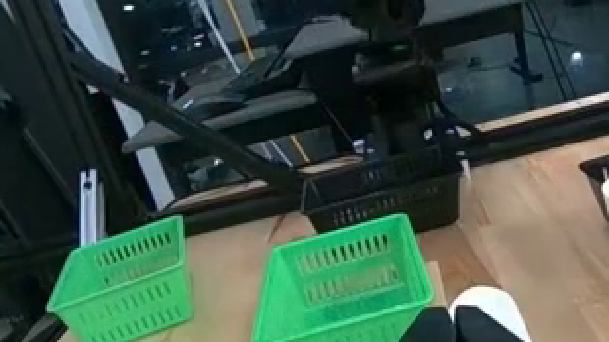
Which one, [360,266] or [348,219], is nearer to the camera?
[360,266]

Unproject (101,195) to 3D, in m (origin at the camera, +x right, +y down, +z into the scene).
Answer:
(-0.231, 0.030, 0.779)

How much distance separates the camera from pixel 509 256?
0.50 meters

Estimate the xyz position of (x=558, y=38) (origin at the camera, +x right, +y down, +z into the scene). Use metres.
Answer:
(1.392, -0.727, 3.366)

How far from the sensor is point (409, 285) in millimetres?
465

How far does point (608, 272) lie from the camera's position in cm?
43.2

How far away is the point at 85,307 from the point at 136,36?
347.8cm

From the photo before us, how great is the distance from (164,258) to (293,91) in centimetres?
60.3

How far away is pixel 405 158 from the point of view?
647 millimetres

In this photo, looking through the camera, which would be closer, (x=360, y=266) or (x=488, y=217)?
(x=360, y=266)

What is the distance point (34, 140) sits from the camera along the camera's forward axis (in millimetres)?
2873

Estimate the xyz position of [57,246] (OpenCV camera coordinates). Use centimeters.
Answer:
(-30.4, 9.7, 84.5)

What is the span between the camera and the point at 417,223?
58.3cm

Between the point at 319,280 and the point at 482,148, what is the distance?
1.066ft

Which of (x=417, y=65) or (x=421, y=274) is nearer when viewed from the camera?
(x=421, y=274)

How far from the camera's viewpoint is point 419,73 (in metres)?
0.71

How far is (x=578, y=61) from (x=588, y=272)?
3.28 m

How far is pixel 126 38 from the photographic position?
384.0 cm

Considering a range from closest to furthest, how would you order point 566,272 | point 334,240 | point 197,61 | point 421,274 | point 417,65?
point 421,274 < point 566,272 < point 334,240 < point 417,65 < point 197,61

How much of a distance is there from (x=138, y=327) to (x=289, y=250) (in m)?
0.15

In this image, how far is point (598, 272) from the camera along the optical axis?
436 millimetres

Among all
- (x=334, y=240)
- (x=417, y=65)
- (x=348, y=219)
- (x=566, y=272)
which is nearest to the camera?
(x=566, y=272)

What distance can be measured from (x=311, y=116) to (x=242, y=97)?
0.15 m
